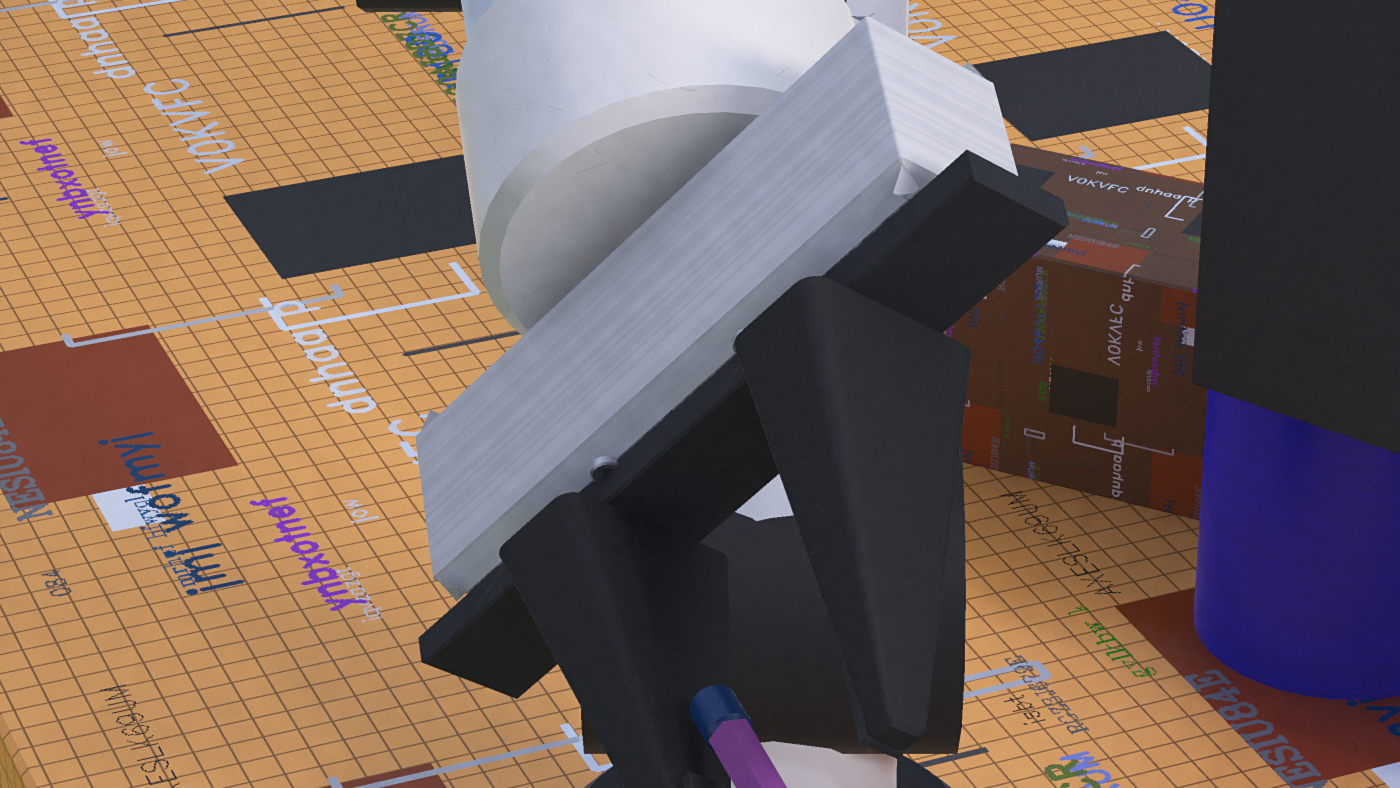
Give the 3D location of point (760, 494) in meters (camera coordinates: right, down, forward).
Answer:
(0.013, 0.022, 0.901)

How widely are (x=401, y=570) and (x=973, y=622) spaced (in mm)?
163

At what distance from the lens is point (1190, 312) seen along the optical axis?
3.748 feet

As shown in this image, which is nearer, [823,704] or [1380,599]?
[823,704]

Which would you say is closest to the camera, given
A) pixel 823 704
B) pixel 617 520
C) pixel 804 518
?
pixel 804 518

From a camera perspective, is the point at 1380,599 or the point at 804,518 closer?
the point at 804,518

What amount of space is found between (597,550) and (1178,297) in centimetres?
55.2

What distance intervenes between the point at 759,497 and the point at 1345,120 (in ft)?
0.564

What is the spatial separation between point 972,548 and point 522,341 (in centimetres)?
52.3

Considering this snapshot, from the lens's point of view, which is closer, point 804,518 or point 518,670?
point 804,518

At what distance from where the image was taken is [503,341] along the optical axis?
127.1 centimetres

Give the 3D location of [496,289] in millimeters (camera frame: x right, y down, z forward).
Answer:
(-32, -17, 648)

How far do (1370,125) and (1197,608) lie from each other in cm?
20.7

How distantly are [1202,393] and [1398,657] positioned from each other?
0.107 meters

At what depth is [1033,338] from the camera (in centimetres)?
117.1

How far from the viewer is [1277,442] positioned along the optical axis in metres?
1.060

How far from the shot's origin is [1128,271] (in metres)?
1.149

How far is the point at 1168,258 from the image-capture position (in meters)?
1.156

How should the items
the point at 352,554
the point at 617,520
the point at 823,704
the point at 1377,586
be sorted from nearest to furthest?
the point at 617,520 < the point at 823,704 < the point at 1377,586 < the point at 352,554

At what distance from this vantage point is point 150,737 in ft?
3.523

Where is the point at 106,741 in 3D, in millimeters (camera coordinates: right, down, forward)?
(-157, 92, 1072)

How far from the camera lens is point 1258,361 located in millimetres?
997

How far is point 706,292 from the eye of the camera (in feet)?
2.013
